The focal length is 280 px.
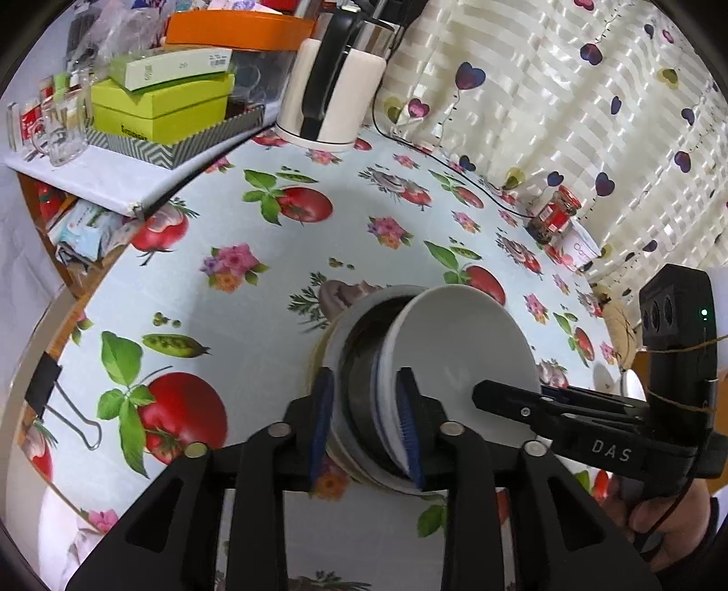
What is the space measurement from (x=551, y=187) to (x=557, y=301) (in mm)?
310

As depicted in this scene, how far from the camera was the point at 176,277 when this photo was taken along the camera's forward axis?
199 mm

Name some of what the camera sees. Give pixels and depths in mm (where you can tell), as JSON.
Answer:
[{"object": "steel bowl", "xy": [360, 400]}, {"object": "kettle", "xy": [332, 100], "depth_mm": 327}, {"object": "red-lidded jar", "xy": [553, 218], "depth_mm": 467}, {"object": "table", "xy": [273, 255], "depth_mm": 247}, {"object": "binder clip", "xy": [55, 400]}, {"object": "heart-print curtain", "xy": [569, 91]}]

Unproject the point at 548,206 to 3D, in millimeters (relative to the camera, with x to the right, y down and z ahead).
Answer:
(394, -210, 470)

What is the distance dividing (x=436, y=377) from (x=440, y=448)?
88 millimetres

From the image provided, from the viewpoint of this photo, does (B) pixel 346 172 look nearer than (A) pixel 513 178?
Yes

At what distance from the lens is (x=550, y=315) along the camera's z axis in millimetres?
367

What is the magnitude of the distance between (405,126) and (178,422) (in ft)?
2.176

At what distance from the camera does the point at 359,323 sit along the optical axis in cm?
16.5

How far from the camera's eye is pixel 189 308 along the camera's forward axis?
0.626 ft

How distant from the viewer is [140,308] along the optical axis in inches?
6.78

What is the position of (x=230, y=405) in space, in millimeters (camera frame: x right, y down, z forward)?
(-89, 67, 166)

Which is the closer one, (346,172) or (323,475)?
(323,475)

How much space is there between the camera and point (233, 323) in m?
0.198

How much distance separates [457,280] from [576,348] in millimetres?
251

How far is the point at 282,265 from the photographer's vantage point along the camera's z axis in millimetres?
244

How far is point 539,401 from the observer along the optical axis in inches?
4.86
